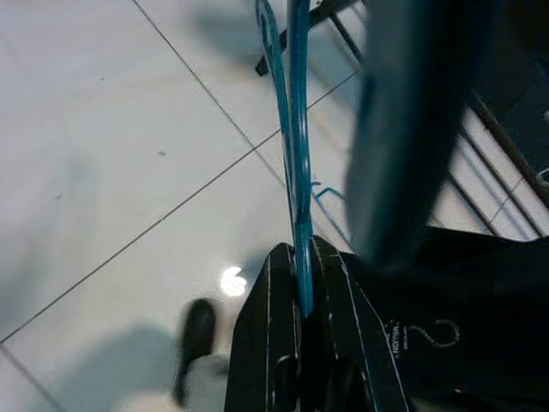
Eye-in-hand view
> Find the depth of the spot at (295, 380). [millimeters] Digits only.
66
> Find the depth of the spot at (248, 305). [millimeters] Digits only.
79
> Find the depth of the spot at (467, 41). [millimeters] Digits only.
91
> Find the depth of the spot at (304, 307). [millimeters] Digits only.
78
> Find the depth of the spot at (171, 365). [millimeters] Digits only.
604
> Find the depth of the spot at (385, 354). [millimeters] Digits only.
68
